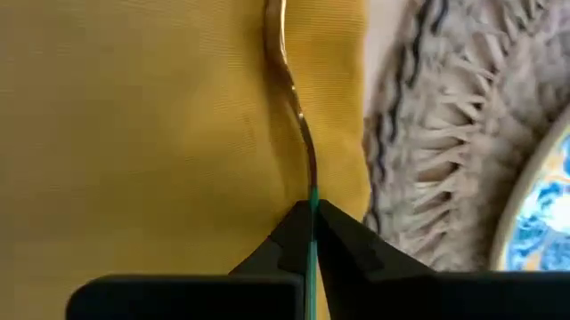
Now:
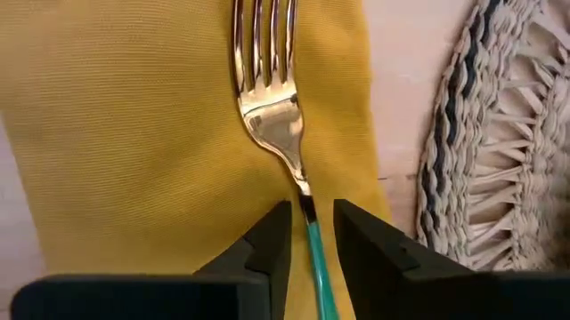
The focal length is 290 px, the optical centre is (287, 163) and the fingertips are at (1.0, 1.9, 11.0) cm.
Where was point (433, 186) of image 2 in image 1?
[384, 133]
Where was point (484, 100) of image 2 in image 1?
[452, 41]
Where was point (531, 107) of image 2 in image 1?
[493, 60]
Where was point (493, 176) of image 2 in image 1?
[445, 131]
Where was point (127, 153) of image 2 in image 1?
out of view
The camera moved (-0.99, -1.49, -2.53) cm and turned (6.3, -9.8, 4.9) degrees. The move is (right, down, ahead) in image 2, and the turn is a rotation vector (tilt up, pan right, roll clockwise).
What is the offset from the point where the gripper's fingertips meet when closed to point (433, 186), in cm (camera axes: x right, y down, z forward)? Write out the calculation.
Match in image 1: (384, 133)
Lens distortion: small
With the camera's turn undone = (384, 133) rotated by (-6.3, 9.8, -4.9) degrees = (440, 153)
Disparity in y = 153 - 186 = -33 px
Pixels from centre = 153 - 163 = -10 px
Depth = (focal length · move down - pixels from centre · move ahead) / disparity = (290 · (-1.49) - (-10) · (-2.53)) / (-33) = (-432.1 - 25.3) / (-33) = -457.4 / (-33) = 13.9 cm
Right of the camera = (x - centre x) · depth / focal length = (433 - 287) · 13.9 / 290 = 7.0 cm
Down from the camera = (y - centre y) · depth / focal length = (186 - 163) · 13.9 / 290 = 1.1 cm
Offset = (right, down, depth) - fingertips = (7.0, 1.1, 13.9) - (1.0, 1.9, 11.0) = (6.0, -0.8, 2.9) cm
Between the fingers? no
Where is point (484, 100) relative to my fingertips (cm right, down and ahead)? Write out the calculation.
Match in image 1: (452, 41)
Lens distortion: small
With the camera's turn undone = (452, 41) rotated by (-6.3, 9.8, -4.9) degrees = (505, 49)
Disparity in y = 49 - 100 = -51 px
Pixels from centre = 49 - 163 = -114 px
Depth = (focal length · move down - pixels from centre · move ahead) / disparity = (290 · (-1.49) - (-114) · (-2.53)) / (-51) = (-432.1 - 288.42) / (-51) = -720.52 / (-51) = 14.1 cm
Right of the camera = (x - centre x) · depth / focal length = (484 - 287) · 14.1 / 290 = 9.6 cm
Down from the camera = (y - centre y) · depth / focal length = (100 - 163) · 14.1 / 290 = -3.1 cm
Offset = (right, down, depth) - fingertips = (9.6, -3.1, 14.1) - (1.0, 1.9, 11.0) = (8.6, -5.0, 3.1) cm
Between the fingers? no
